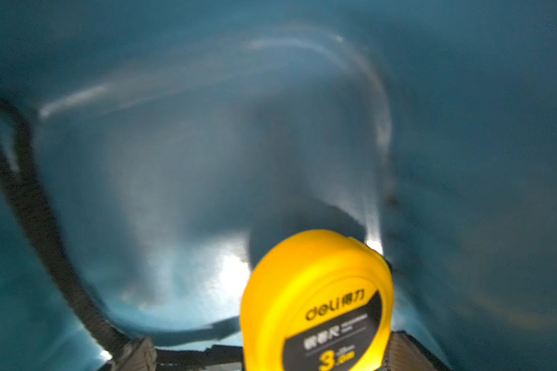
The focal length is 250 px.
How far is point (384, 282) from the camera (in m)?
0.088
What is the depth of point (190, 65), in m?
0.080
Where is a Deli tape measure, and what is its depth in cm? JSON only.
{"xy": [315, 317], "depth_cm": 8.3}
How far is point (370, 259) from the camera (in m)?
0.085
